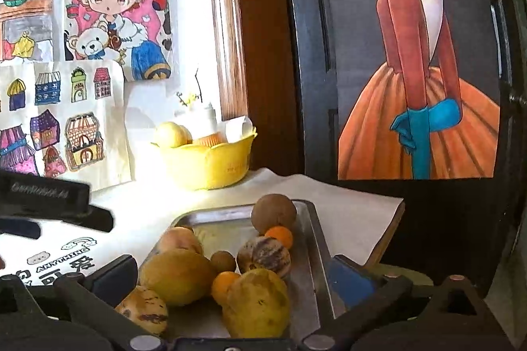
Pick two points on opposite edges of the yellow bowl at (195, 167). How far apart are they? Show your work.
True size ≈ 15.9 cm
Opposite edges: (168, 173), (249, 156)
Apparent size = √((249 - 168)² + (173 - 156)²) = 83 px
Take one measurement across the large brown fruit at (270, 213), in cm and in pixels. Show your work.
True size ≈ 5.7 cm
Opposite edges: (251, 216), (296, 210)
Apparent size = √((296 - 251)² + (216 - 210)²) = 45 px
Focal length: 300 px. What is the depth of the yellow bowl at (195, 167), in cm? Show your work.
Depth = focal length · true size / apparent size = 300 · 15.9 / 83 = 57.5 cm
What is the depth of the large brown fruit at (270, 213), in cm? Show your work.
Depth = focal length · true size / apparent size = 300 · 5.7 / 45 = 38.0 cm
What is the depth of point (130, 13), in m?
0.529
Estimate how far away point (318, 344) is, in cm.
5.6
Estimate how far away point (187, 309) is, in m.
0.254
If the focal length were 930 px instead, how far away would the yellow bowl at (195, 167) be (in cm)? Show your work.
Depth = focal length · true size / apparent size = 930 · 15.9 / 83 = 178.2 cm
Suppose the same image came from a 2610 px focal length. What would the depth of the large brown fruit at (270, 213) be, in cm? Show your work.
Depth = focal length · true size / apparent size = 2610 · 5.7 / 45 = 330.6 cm
